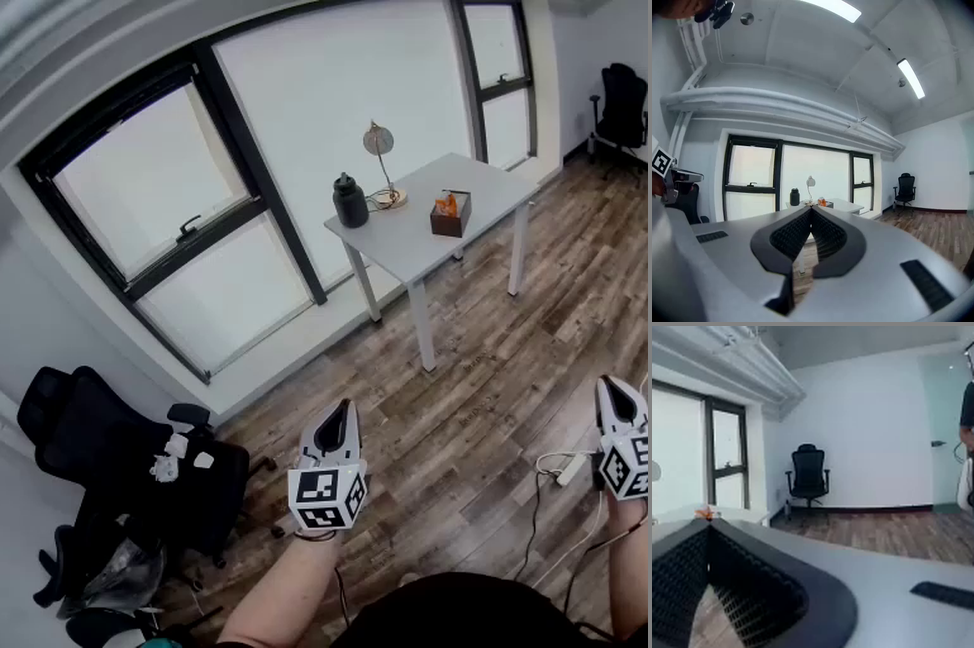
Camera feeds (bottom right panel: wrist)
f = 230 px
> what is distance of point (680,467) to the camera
1.89 m
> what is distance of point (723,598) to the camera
0.11 m
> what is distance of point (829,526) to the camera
3.64 m
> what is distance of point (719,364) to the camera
1.87 m
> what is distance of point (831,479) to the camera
4.12 m
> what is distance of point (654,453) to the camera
1.55 m
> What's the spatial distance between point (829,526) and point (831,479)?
0.84 m
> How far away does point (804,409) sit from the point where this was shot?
3.95 m
